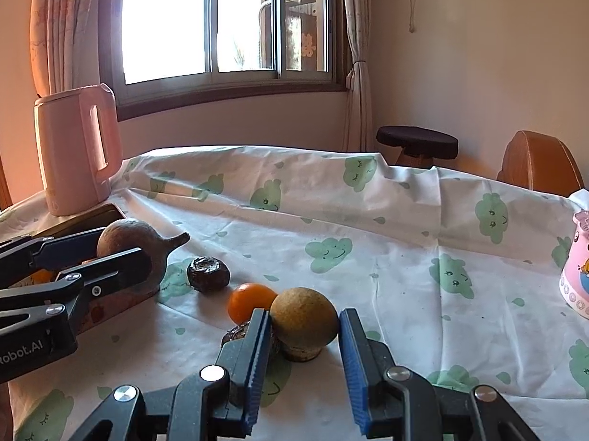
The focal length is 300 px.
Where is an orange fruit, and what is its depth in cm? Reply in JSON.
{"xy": [251, 300], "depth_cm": 20.0}
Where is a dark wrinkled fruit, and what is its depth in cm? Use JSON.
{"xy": [208, 274], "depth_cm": 23.4}
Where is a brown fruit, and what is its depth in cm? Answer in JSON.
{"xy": [131, 242], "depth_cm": 14.1}
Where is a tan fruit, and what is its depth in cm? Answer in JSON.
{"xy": [305, 316], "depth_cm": 11.0}
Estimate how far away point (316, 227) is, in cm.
32.9
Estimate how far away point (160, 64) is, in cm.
110.6
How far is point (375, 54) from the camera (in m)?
2.084
